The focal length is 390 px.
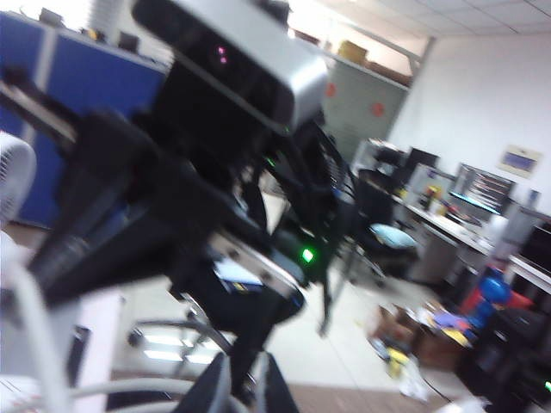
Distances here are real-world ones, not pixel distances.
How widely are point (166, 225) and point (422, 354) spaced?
8.627 ft

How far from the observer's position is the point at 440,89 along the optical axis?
472.9 cm

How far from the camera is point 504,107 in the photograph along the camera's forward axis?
3.860 m

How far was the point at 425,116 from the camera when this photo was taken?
4865 mm

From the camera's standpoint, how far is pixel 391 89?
5.121 m

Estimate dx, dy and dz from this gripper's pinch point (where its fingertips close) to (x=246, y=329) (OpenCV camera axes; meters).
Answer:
(-0.039, 0.123, 0.422)

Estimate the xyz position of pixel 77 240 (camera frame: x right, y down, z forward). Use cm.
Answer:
(-7.4, 1.2, 14.1)

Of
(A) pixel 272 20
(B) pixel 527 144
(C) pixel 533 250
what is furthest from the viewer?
(B) pixel 527 144

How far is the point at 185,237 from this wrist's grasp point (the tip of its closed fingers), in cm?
8.4

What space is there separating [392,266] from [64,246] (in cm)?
383.6

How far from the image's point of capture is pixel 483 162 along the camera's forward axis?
3.912 m

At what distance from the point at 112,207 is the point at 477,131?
4508mm

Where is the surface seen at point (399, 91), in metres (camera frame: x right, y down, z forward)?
(1.527, -1.527, 5.156)

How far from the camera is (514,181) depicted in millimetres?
3532

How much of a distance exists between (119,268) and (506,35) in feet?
16.372

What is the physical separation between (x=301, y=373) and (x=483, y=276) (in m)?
1.859

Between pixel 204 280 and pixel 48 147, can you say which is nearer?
pixel 204 280

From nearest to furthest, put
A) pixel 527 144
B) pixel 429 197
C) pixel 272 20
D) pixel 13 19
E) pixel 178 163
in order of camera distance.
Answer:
1. pixel 272 20
2. pixel 178 163
3. pixel 13 19
4. pixel 527 144
5. pixel 429 197

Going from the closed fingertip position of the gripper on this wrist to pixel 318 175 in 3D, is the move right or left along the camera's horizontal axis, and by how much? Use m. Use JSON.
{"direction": "right", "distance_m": 0.044}

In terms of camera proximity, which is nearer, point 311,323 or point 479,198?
point 311,323

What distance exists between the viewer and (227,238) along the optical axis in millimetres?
187

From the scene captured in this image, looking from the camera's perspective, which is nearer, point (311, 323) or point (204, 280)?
point (204, 280)

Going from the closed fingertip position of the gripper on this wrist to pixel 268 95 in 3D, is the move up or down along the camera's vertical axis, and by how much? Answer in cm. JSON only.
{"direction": "up", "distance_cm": 8.0}

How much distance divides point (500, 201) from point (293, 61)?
3795 mm

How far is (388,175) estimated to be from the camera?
3980 millimetres

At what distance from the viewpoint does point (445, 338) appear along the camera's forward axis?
2434 millimetres

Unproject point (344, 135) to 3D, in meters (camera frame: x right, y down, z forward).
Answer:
(0.819, -0.955, 5.165)
